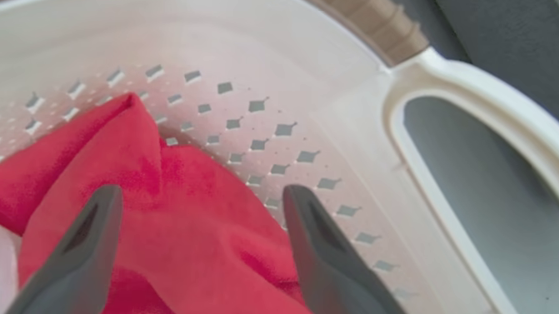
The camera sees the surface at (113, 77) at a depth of 10.1 cm.
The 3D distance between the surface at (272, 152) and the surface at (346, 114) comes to 3.1 cm.
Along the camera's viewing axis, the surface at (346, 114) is 12.1 cm out.
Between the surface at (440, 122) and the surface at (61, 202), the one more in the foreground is the surface at (61, 202).
